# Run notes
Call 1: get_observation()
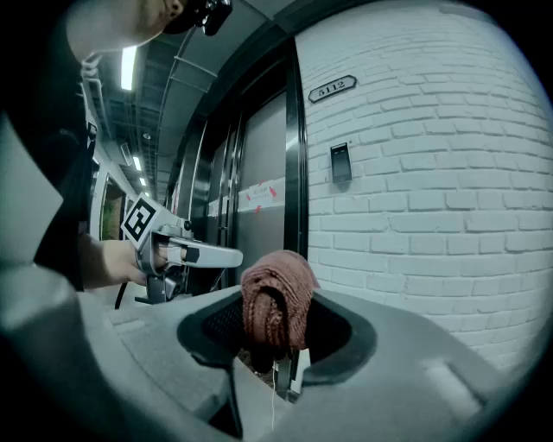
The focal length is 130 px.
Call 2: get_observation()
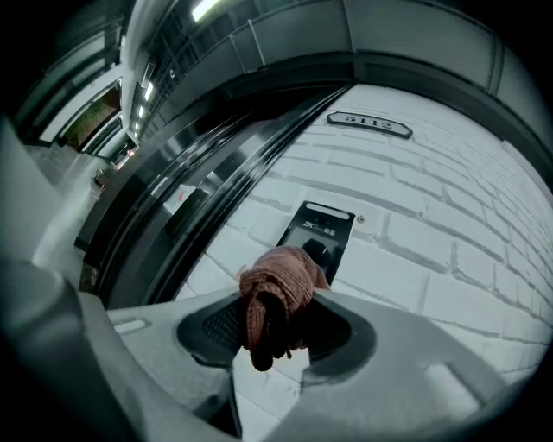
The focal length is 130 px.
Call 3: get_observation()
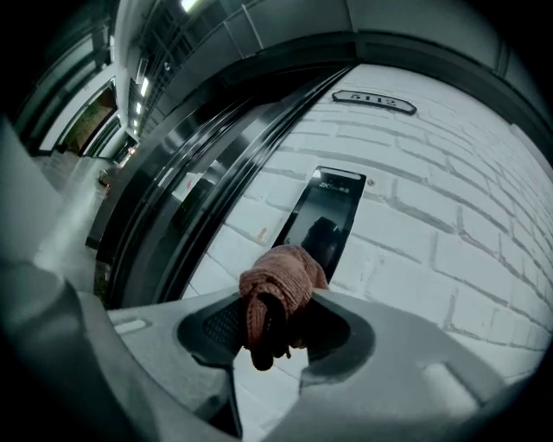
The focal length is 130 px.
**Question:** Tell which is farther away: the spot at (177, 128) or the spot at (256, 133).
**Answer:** spot at (177, 128)

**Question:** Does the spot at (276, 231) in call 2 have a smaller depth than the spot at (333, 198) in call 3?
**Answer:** no

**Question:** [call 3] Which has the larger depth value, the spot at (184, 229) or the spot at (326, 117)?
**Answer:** spot at (326, 117)

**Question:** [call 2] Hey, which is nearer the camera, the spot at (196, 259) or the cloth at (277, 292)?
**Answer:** cloth at (277, 292)

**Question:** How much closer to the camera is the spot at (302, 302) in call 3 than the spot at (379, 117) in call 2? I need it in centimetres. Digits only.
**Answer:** 22.3

